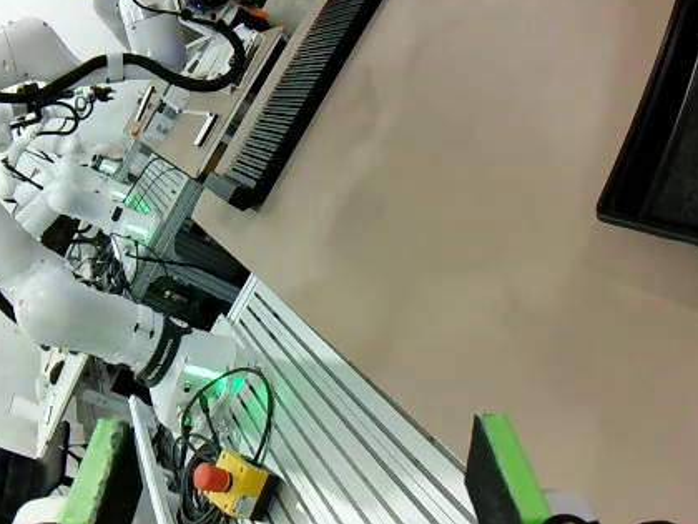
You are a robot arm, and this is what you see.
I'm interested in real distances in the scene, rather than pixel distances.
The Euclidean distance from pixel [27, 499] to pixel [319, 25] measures 288.0 cm.
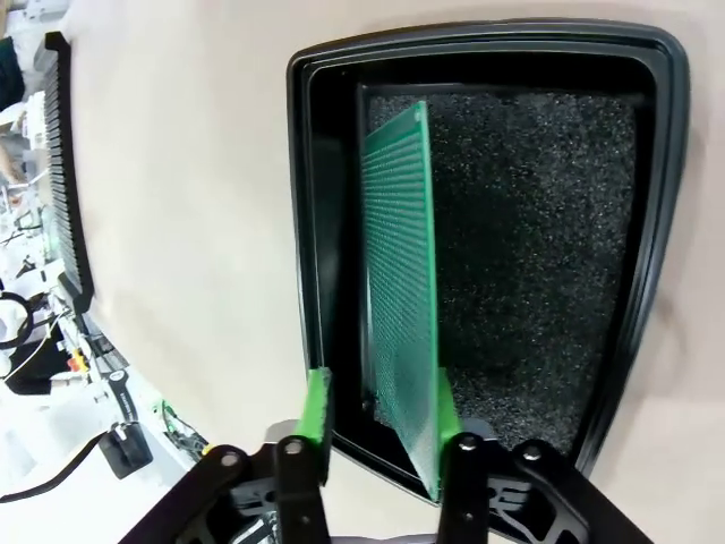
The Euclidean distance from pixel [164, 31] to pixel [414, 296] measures 28.8 cm.
